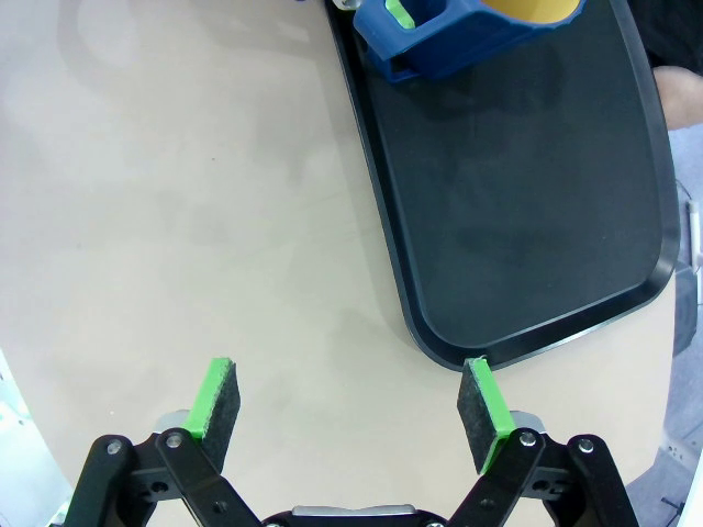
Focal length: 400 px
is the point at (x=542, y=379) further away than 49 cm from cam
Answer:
no
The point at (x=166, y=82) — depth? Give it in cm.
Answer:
21.9
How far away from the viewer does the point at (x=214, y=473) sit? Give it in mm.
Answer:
78
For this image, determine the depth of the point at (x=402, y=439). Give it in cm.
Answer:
28.1
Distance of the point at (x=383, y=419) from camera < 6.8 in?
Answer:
no
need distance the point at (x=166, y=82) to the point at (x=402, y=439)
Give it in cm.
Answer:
30.4
